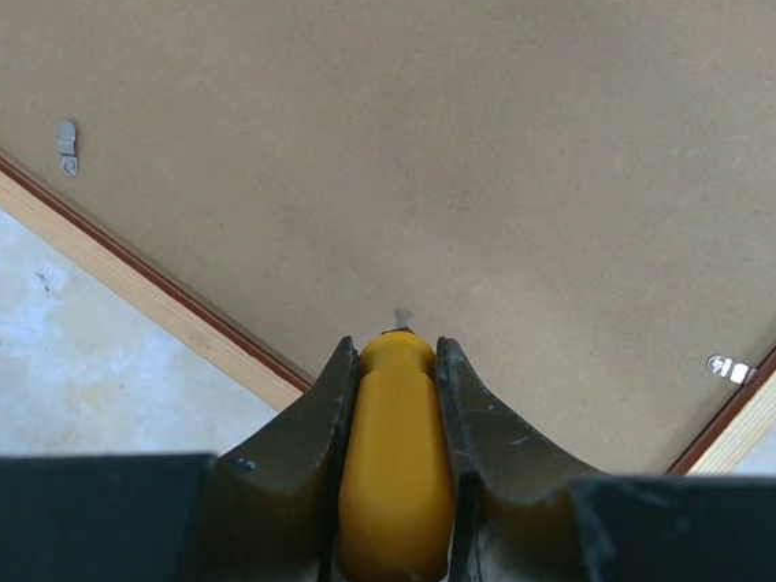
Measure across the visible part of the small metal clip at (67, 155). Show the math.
Real span ~ 2.4 cm
Edge pixels: (66, 121), (68, 175)
Span in the image = sqrt((68 - 66)**2 + (175 - 121)**2) = 54 px
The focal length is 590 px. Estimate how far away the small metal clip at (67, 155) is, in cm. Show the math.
Distance from the camera = focal length * real span / span in the image = 590 * 2.4 / 54 = 26.2 cm
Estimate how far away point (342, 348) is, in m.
0.136
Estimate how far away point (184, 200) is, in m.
0.261
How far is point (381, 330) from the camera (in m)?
0.259
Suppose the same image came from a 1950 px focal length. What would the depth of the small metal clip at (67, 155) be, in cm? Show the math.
Distance from the camera = focal length * real span / span in the image = 1950 * 2.4 / 54 = 86.7 cm
